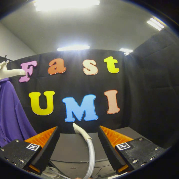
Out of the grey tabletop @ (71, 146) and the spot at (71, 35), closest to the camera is the grey tabletop @ (71, 146).
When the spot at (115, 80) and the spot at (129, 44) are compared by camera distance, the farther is the spot at (129, 44).
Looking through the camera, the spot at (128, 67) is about 93 cm away.
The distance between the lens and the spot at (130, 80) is 90 cm.
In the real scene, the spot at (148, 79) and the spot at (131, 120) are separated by 52 cm, point to point.
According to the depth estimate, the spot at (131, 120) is 77 cm from the camera.
